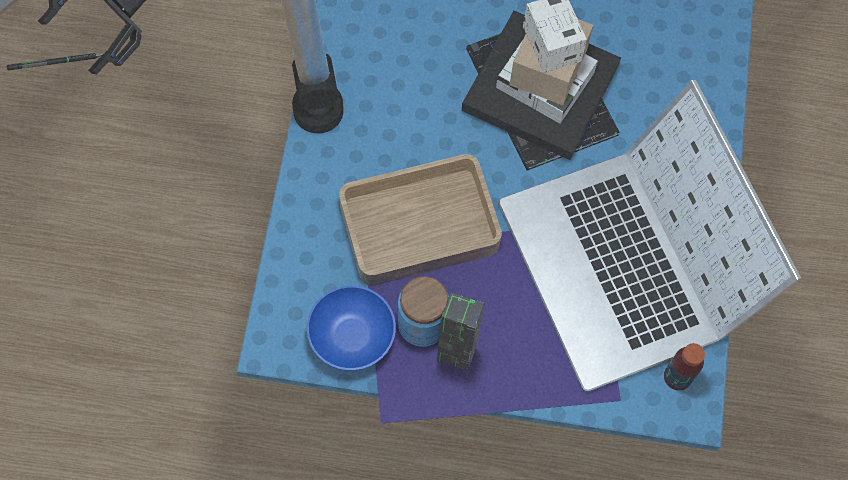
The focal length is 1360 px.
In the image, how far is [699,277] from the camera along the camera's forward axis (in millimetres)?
2021

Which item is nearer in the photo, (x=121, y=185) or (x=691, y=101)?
(x=691, y=101)

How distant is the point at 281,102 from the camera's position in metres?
3.169

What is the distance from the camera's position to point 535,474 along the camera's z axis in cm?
285.4

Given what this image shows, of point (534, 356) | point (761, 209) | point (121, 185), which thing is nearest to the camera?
point (761, 209)

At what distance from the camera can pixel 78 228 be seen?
119.64 inches

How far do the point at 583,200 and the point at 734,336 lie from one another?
102.7 cm

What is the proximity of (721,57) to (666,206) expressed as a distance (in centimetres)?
30.9

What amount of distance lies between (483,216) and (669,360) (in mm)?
355

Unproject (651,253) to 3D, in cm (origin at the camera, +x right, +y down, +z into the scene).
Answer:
(34.5, 2.0, 205.9)

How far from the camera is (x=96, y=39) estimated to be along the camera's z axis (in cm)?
322.0

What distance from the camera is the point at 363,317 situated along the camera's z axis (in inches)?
79.47

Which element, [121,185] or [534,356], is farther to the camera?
[121,185]

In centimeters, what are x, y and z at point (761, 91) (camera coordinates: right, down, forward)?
(79.7, -35.1, 320.9)

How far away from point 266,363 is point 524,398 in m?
0.381

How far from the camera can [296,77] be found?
2041mm

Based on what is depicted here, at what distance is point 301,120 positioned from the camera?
2110mm
